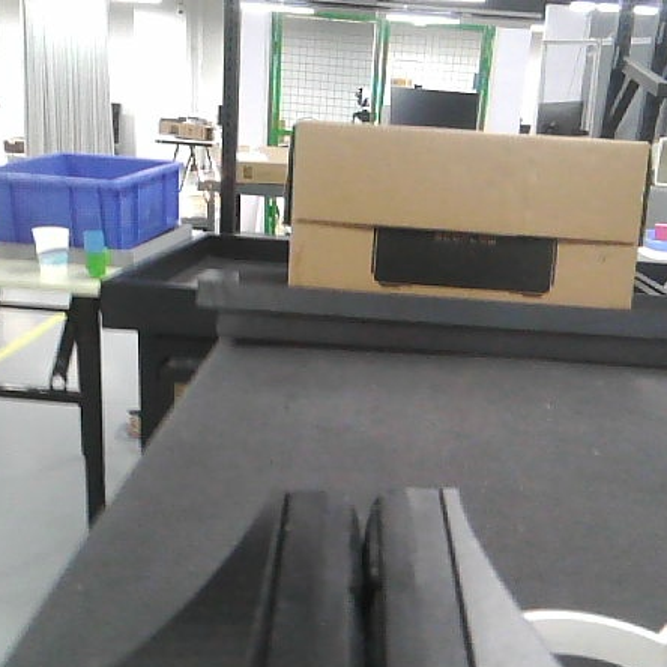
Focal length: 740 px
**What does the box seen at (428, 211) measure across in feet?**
approx. 0.7 feet

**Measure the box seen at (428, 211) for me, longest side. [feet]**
approx. 1.5 feet

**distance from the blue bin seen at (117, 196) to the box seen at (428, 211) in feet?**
approx. 2.7 feet

